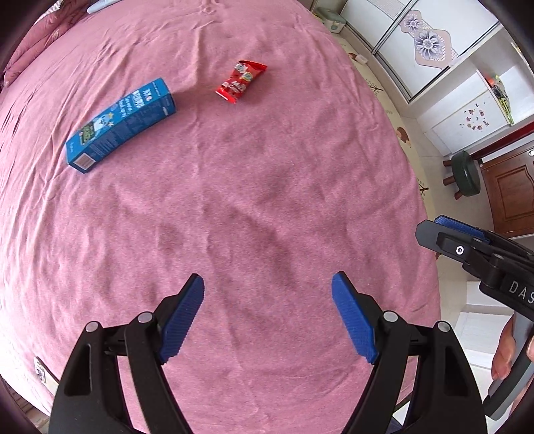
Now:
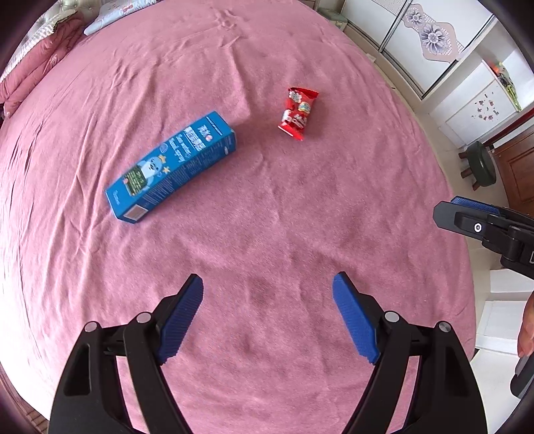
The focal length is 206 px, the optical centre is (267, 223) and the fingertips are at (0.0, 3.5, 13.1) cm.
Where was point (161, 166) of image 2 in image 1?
[108, 121]
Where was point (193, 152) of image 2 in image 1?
[133, 109]
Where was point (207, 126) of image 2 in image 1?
[150, 89]
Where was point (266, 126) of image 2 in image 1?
[207, 93]
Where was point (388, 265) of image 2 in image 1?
[317, 233]
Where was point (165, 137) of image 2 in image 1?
[119, 99]
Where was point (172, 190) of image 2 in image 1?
[116, 144]
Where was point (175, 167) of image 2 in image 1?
[117, 122]
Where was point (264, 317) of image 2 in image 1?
[170, 267]
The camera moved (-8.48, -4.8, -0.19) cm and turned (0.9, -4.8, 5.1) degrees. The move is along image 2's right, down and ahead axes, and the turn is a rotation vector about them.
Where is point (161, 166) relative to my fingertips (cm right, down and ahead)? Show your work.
Match in image 1: (108, 121)
Lens distortion: too large to triangulate
Estimated depth ≈ 20.8 cm
Right of the camera ≈ -12.3 cm
Down from the camera ≈ -6.5 cm
Offset = (right, down, depth) − fingertips = (-12.3, -6.5, 20.8) − (0.0, 3.5, 13.1) = (-12.3, -10.0, 7.7) cm
Would the fingertips close on that exact spot? no
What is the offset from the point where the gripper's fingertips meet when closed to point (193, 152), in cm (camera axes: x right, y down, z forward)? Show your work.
Match in image 1: (133, 109)
Lens distortion: too large to triangulate
Estimated depth ≈ 21.4 cm
Right of the camera ≈ -8.5 cm
Down from the camera ≈ -8.1 cm
Offset = (right, down, depth) − fingertips = (-8.5, -8.1, 21.4) − (0.0, 3.5, 13.1) = (-8.5, -11.6, 8.3) cm
Would the fingertips close on that exact spot? no
